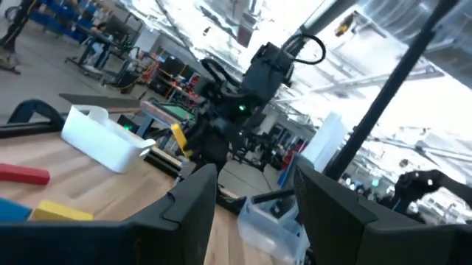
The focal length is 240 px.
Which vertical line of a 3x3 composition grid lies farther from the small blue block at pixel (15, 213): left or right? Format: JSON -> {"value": "right"}
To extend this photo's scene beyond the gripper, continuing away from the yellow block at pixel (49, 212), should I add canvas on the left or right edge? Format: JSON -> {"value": "right"}
